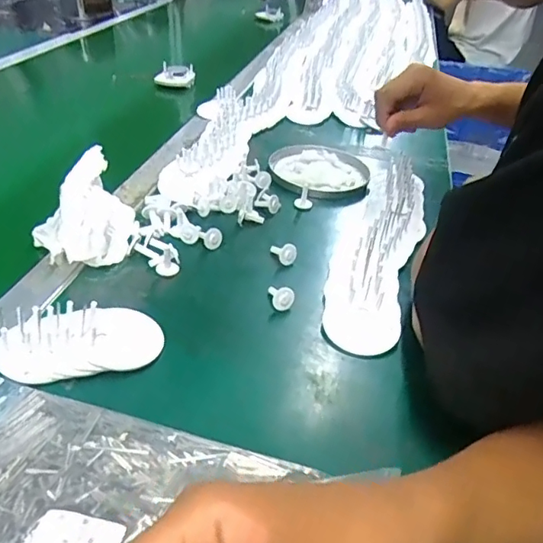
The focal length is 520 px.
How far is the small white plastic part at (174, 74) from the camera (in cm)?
96.0
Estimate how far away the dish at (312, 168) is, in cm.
69.3
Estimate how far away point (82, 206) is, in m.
0.45
